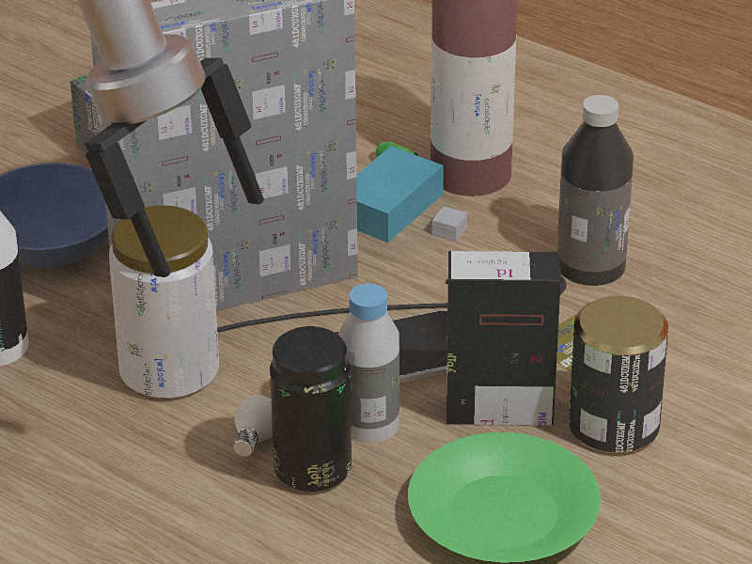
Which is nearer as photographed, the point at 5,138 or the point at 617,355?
the point at 617,355

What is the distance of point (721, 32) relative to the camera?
12.885ft

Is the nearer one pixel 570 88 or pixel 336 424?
pixel 336 424

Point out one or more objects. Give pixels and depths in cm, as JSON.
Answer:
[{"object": "jar", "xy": [165, 308], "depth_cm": 194.8}]

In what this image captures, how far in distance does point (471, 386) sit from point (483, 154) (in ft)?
1.070

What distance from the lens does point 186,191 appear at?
2.020 meters

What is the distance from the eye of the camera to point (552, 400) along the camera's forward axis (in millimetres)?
1966

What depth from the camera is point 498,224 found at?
7.238 feet

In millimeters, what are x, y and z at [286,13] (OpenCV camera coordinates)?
(-72, -216, 1955)

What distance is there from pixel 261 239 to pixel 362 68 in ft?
1.287

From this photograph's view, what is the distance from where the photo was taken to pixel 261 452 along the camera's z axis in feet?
6.423

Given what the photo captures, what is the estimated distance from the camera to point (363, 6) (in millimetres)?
2514

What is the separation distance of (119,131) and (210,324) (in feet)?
1.244

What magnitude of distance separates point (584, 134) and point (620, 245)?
0.115 m

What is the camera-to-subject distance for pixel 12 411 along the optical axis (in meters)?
2.000

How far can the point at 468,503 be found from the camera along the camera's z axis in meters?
1.902

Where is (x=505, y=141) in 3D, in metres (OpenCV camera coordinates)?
(0.118, -0.129, 2.222)

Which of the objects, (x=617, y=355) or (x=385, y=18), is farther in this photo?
(x=385, y=18)
